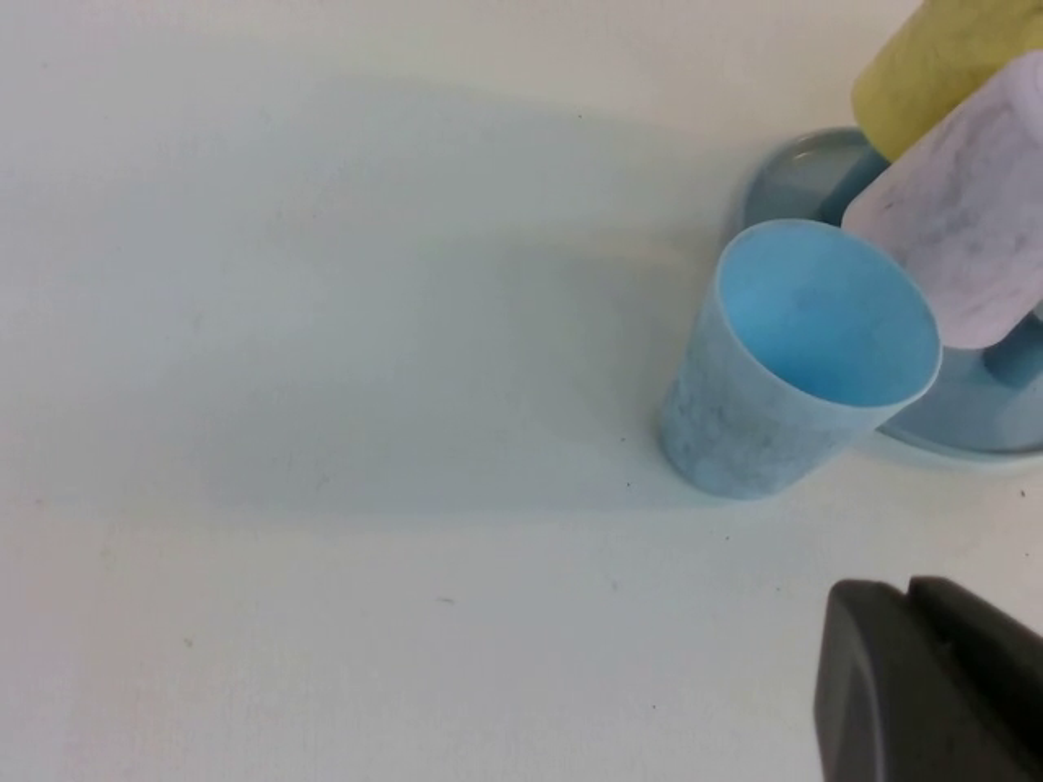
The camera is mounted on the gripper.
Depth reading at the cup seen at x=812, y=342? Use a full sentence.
Measured from the camera, the cup seen at x=812, y=342 is 14.7 inches away.
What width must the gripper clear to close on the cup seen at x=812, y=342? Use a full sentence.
The real width of the cup seen at x=812, y=342 is roughly 4.0 inches.
